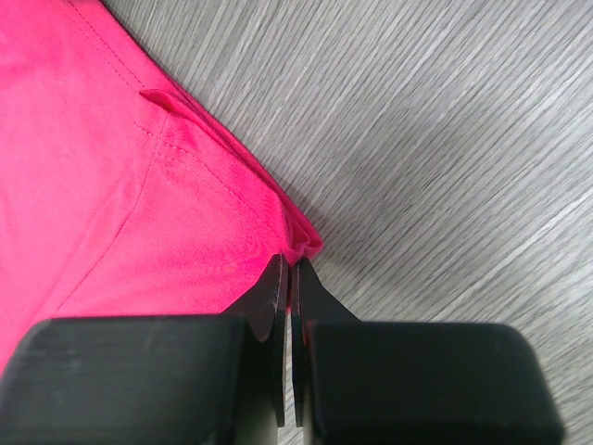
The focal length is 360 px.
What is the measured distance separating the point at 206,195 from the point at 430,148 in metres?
0.10

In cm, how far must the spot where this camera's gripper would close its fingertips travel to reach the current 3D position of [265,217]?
2.6

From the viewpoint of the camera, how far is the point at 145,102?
176mm

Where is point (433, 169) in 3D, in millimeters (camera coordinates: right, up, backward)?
(49, 19, -132)

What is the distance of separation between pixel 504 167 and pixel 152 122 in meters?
0.15

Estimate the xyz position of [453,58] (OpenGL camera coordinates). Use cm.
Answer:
(5.3, 5.5, -12.2)

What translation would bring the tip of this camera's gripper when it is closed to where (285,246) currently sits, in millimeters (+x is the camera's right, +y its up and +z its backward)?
(-2, 8, -6)

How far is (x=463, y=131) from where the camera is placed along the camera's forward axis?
0.12 meters

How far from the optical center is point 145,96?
0.17 m

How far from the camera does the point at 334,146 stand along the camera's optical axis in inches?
5.76

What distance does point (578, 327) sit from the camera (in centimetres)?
12.3

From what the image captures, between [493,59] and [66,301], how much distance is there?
0.871ft

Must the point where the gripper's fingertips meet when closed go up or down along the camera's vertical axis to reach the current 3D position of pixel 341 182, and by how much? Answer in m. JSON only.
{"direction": "up", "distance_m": 0.034}

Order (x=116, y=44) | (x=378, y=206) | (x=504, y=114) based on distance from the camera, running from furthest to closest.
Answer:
1. (x=116, y=44)
2. (x=378, y=206)
3. (x=504, y=114)

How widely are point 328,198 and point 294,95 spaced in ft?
0.15

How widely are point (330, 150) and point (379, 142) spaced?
20mm

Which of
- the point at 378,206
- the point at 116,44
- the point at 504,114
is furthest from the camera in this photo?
the point at 116,44

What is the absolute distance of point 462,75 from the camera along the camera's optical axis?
12.2 cm

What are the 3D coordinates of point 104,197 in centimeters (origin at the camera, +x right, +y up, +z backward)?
(-10.8, 1.3, -20.1)

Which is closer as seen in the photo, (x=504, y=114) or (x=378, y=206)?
(x=504, y=114)

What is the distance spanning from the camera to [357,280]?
15.4 centimetres

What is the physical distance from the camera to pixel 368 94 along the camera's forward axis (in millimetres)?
136

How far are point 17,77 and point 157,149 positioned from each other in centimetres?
10.6

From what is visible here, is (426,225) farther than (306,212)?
No

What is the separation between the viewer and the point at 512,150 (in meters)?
0.12

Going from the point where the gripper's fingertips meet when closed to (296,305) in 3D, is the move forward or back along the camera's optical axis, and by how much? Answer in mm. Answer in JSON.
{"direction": "back", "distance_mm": 56}
